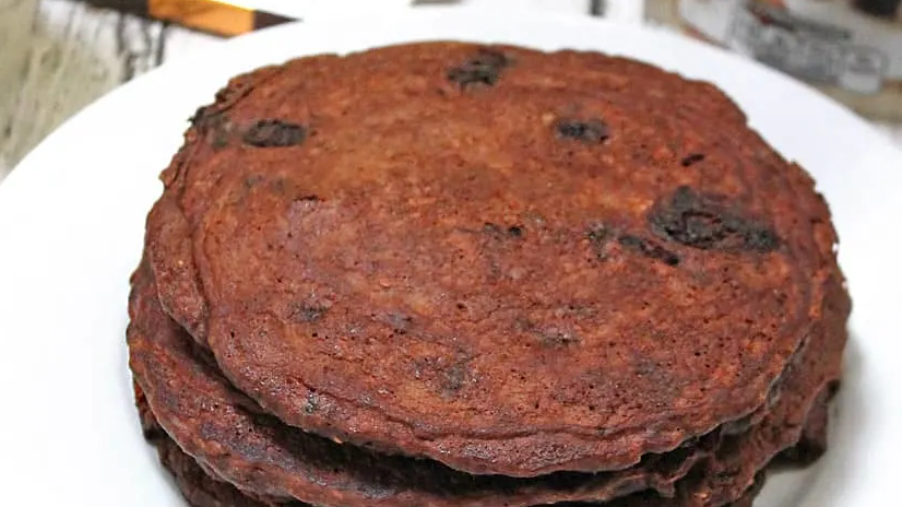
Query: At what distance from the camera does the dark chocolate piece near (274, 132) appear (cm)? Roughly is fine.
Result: 56 cm
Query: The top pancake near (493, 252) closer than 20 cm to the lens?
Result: No
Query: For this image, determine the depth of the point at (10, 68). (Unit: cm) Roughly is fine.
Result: 66 cm
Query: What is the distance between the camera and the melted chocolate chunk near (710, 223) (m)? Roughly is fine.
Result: 0.54 m
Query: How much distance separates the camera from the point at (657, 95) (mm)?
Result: 569 mm
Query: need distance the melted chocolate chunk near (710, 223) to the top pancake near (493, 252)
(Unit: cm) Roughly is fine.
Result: 5 cm
